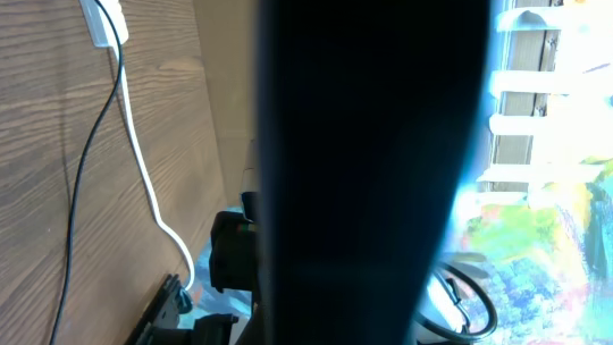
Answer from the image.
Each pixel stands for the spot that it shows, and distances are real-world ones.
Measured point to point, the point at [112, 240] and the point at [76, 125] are 170 mm apart.
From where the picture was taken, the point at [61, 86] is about 437 mm away.
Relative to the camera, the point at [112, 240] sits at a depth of 523 mm.
